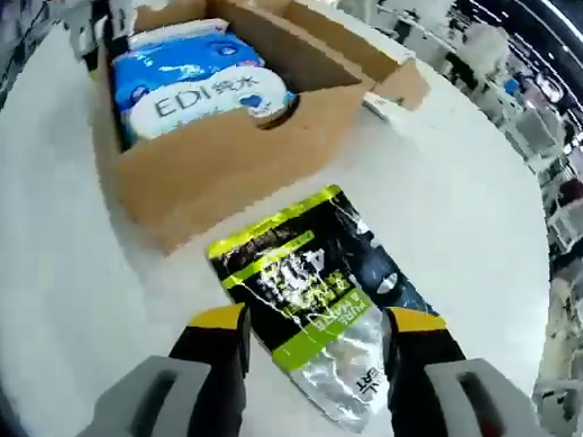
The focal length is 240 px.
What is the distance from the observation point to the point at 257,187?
163mm

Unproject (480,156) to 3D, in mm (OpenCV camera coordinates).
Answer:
(324, -102, 303)

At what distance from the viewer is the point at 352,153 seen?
228mm

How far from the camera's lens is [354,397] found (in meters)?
0.114

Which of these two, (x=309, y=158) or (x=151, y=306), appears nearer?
(x=151, y=306)

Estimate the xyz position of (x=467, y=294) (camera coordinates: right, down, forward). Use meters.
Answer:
(0.158, 0.073, 0.164)

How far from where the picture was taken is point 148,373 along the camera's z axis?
0.054m

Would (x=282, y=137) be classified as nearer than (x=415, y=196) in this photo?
Yes

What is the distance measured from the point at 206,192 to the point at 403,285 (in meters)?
0.154

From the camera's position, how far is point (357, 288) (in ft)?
0.517

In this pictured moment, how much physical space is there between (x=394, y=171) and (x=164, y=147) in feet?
0.702

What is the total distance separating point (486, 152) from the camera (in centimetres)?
32.3

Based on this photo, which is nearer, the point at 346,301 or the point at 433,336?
the point at 433,336

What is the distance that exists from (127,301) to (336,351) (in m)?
0.137

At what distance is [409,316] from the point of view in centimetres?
9.1

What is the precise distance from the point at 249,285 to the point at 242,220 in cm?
4.8

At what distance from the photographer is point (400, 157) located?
24.1 centimetres

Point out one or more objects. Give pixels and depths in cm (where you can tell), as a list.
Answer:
- white table [54,266]
- box [222,160]: 12.0 cm
- blue pack [194,87]: 14.4 cm
